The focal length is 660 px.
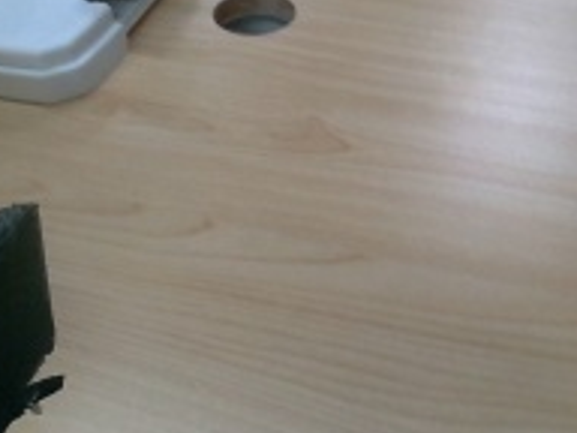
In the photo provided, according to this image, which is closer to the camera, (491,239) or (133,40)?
(491,239)

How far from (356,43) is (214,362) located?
0.206m

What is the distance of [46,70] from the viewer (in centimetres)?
32.4

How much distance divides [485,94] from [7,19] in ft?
0.820

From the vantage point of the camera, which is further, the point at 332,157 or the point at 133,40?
the point at 133,40

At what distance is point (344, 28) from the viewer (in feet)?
1.228

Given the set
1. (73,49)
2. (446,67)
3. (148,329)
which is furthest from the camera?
(446,67)

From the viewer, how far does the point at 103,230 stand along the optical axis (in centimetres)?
27.8

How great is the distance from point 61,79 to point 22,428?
0.176 meters

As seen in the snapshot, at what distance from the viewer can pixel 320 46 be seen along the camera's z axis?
363mm

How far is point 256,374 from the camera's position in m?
0.233

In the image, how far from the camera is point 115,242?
273mm

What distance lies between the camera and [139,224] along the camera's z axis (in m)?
0.279

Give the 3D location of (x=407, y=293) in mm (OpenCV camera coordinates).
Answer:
(46, 29, 253)

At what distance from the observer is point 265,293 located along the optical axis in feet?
0.836

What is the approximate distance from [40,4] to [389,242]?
0.226 meters

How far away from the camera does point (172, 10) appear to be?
0.391 metres

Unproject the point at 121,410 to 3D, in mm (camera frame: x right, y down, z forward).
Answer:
(-56, 66, 225)

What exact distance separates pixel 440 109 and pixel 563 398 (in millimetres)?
155

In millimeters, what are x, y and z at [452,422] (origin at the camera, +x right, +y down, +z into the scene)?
(55, 68, 219)

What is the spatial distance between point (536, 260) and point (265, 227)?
0.111 m

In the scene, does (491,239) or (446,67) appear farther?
(446,67)

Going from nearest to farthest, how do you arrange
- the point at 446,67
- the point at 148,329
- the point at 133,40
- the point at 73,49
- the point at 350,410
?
the point at 350,410, the point at 148,329, the point at 73,49, the point at 446,67, the point at 133,40
